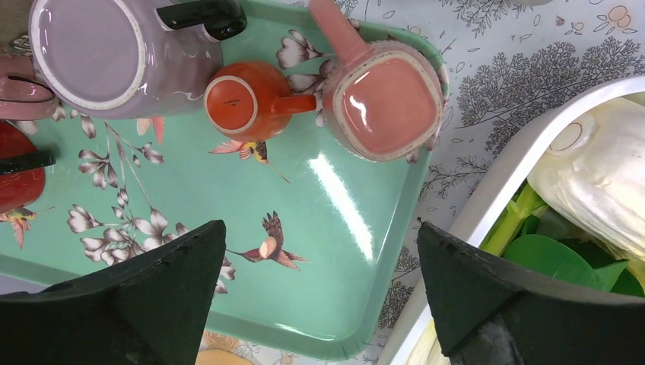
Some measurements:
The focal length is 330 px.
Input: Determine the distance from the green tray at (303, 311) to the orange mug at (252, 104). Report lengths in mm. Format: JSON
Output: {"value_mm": 214}
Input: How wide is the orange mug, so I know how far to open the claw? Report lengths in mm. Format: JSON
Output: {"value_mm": 66}
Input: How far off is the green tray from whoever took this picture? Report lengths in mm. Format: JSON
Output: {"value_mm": 329}
